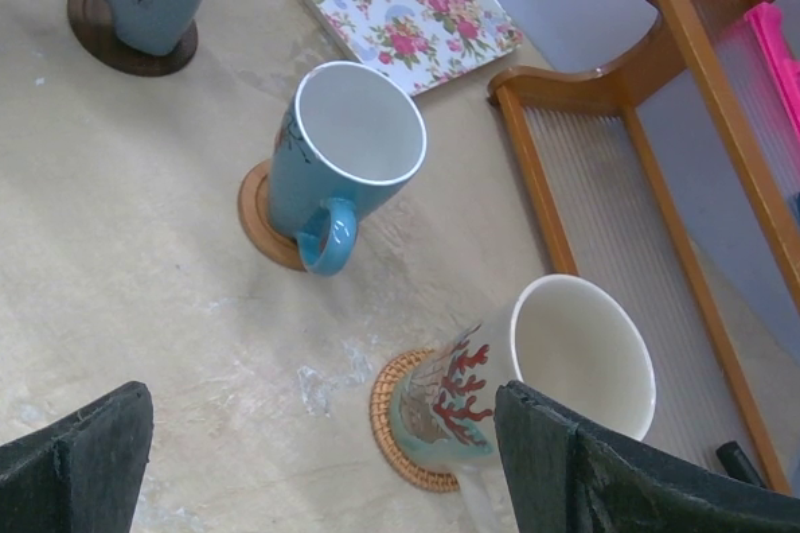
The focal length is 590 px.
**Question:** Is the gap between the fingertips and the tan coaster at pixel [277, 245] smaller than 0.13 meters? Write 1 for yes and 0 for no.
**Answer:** 0

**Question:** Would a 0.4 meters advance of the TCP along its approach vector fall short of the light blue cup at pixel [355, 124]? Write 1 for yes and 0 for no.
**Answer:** 0

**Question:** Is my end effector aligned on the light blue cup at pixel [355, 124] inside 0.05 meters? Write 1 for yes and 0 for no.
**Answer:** 0

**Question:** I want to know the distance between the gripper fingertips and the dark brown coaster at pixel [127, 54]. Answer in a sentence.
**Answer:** The dark brown coaster at pixel [127, 54] is located 0.356 meters from the end effector's fingertips.

